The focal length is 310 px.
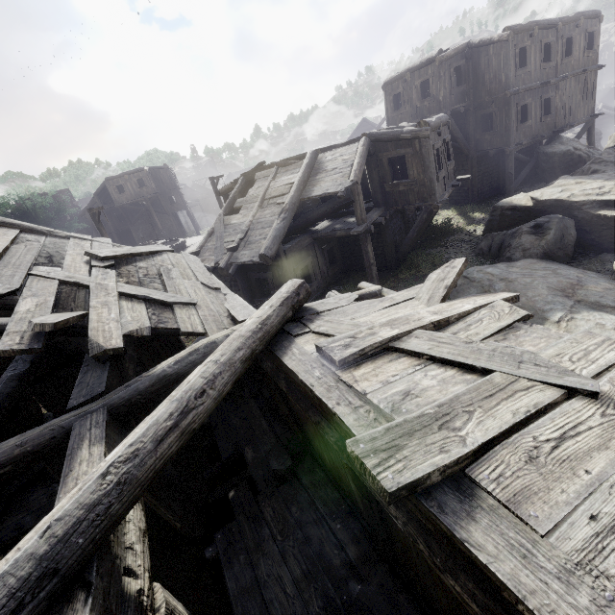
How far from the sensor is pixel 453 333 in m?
3.74

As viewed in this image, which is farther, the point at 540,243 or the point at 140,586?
the point at 540,243

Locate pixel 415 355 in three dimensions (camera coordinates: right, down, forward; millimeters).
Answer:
(1189, 523, 3383)

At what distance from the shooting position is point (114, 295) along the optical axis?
4.99 meters

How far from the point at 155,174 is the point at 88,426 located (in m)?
42.1

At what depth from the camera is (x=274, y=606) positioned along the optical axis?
4.12 m

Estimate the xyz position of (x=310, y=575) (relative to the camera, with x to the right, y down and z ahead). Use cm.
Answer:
(5, 371, 426)

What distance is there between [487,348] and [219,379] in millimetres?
2833

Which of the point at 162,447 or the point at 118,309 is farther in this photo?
the point at 118,309

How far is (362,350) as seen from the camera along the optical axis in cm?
345

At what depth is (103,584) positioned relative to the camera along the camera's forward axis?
7.07 ft

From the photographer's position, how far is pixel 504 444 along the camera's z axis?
2.15 metres

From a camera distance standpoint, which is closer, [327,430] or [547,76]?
[327,430]

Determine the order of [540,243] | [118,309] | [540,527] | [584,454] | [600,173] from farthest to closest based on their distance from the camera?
1. [600,173]
2. [540,243]
3. [118,309]
4. [584,454]
5. [540,527]

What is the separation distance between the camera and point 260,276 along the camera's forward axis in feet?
41.2

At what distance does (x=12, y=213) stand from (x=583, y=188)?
5470cm

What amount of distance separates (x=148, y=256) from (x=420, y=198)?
1054 centimetres

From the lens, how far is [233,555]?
4805mm

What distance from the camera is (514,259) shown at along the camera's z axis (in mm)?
11078

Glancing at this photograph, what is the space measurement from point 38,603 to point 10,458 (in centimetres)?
251

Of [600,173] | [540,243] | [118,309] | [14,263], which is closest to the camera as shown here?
[118,309]

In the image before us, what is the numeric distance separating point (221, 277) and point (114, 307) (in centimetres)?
925

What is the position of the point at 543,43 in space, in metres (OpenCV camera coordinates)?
(13.22, -14.78, 17.23)
